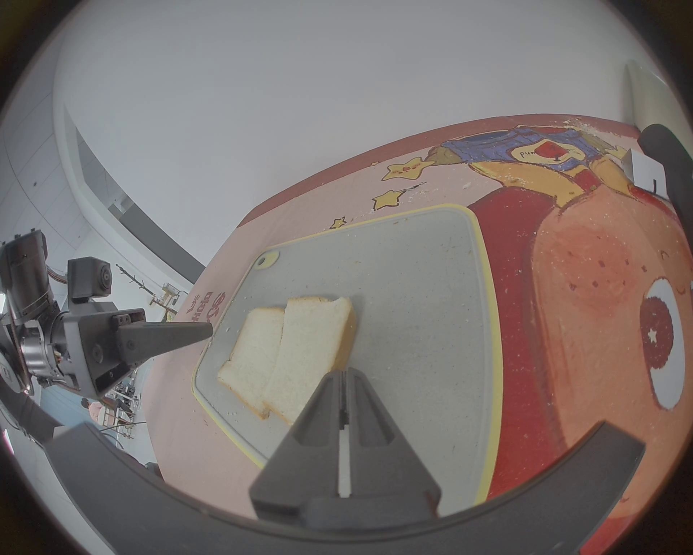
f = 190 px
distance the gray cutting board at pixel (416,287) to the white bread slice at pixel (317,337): 64 mm
